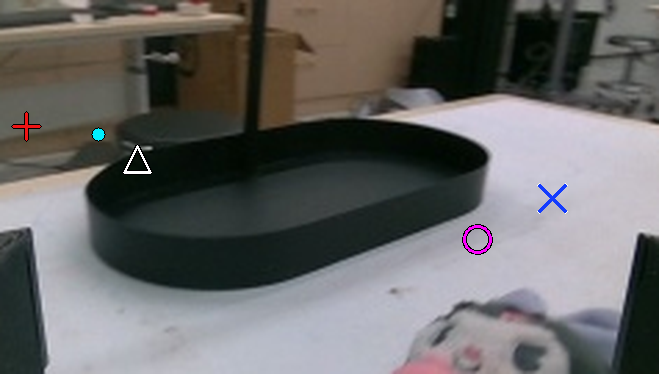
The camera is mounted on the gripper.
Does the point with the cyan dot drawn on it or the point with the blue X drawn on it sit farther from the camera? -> The point with the cyan dot drawn on it sits farther back.
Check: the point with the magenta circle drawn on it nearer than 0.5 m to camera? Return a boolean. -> true
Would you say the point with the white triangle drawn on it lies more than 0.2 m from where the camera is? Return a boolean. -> true
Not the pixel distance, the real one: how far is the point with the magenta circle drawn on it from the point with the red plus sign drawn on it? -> About 1.703 m apart.
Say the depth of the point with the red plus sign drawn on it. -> Its depth is about 1.737 m.
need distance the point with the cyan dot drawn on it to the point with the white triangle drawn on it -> Roughly 1.681 m in a straight line.
